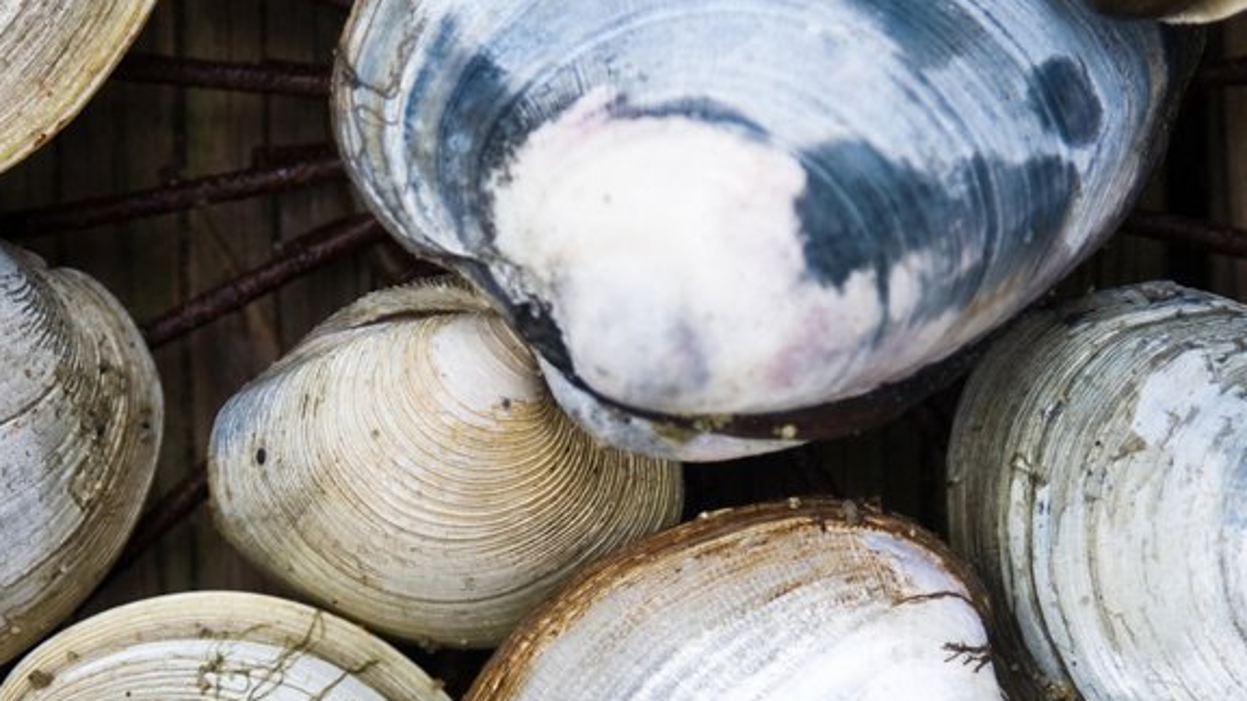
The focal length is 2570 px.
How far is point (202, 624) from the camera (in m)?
0.310
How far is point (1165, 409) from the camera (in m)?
0.291
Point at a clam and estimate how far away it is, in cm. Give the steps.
Pixel: (741, 102)
Edges: (343, 48), (1146, 156)
Apparent size = sqrt((1146 - 343)^2 + (156 - 48)^2) = 810 px
Real size: about 8.8 cm
Distance from the camera = focal length * real size / apparent size = 2570 * 8.8 / 810 = 27.9 cm
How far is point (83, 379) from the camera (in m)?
0.305
